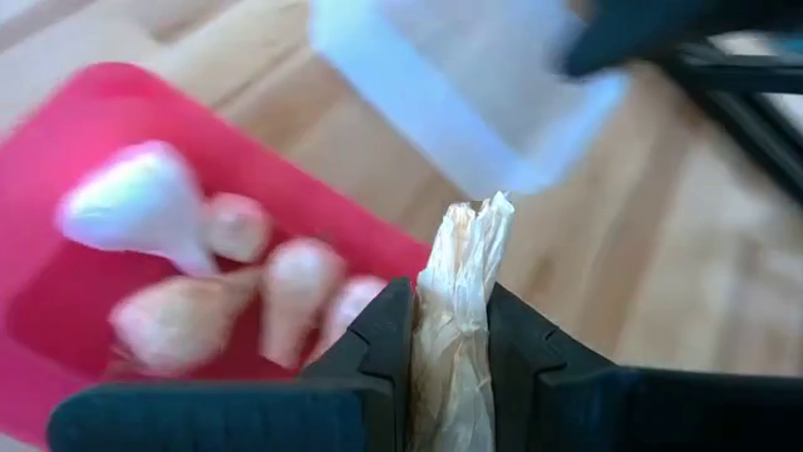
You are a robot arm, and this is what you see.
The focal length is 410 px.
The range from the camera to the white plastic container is 31.4 cm.
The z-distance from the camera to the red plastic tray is 18.5 cm.
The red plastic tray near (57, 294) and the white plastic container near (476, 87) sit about 28.8 cm from each other.
